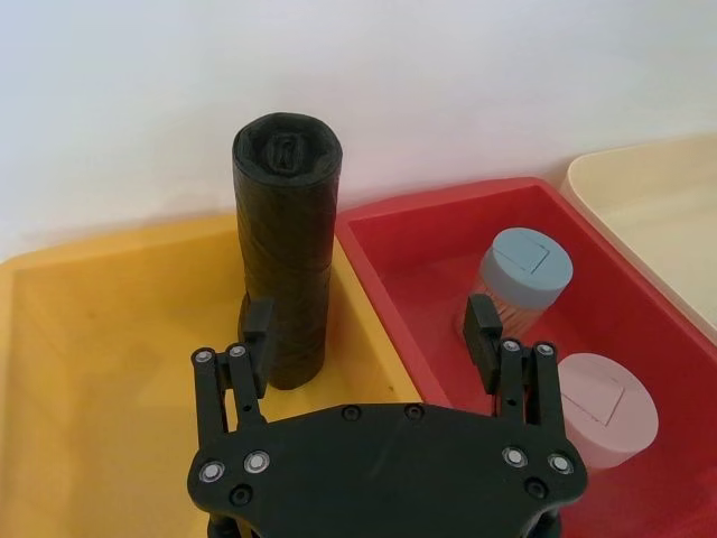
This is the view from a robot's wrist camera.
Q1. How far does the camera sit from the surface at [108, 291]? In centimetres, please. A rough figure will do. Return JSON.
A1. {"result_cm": 26}

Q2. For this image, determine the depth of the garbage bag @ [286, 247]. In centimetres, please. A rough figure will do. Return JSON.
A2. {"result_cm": 19}

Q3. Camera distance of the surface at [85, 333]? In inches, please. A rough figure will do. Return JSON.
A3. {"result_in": 11}

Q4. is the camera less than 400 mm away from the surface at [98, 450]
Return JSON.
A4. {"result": true}

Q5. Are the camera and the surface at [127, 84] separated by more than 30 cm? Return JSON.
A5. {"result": false}

